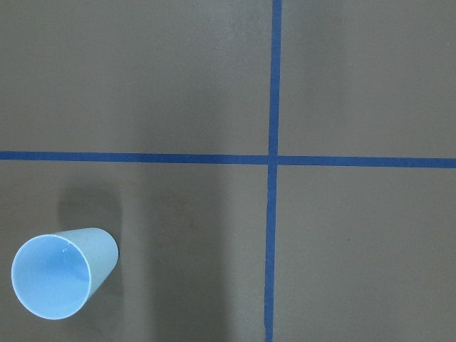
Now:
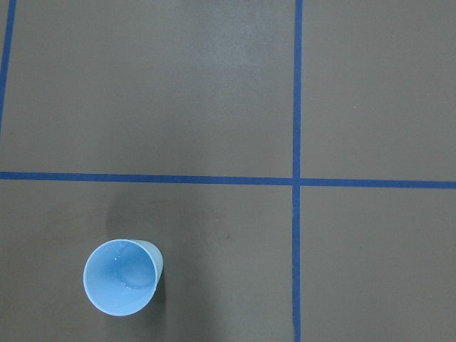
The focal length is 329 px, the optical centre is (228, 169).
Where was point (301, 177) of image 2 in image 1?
[279, 154]
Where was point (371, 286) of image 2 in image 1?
[361, 285]
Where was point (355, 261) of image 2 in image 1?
[342, 255]
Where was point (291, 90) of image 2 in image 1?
[268, 44]
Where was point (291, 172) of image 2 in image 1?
[267, 148]
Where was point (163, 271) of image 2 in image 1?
[119, 261]
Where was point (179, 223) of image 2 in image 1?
[135, 208]
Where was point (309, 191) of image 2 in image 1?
[288, 171]
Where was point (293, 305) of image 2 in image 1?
[267, 303]
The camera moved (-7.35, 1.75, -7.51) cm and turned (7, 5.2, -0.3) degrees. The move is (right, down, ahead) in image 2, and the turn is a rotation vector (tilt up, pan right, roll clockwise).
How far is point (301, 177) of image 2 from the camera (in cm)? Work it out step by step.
In image 1: (279, 154)
Lens distortion: small
With the camera's turn undone = (279, 154) rotated by (-7, -5.2, 0.3) degrees = (249, 194)
Shift in x = 249 - 301 = -52 px
Pixels from centre = 249 - 228 = 21 px
Depth = (focal length * move right - pixels from centre * move ahead) / shift = (329 * (-7.35) - 21 * (-7.51)) / (-52) = (-2418.15 - (-157.71)) / (-52) = -2260.44 / (-52) = 43.5 cm
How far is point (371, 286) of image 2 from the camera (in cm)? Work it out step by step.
In image 1: (361, 285)
Lens distortion: small
With the camera's turn undone = (361, 285) rotated by (-7, -5.2, 0.3) degrees = (333, 328)
Shift in y = 328 - 286 = 42 px
Pixels from centre = 328 - 169 = 159 px
Depth = (focal length * move down - pixels from centre * move ahead) / shift = (329 * 1.75 - 159 * (-7.51)) / 42 = (575.75 - (-1194.09)) / 42 = 1769.84 / 42 = 42.1 cm
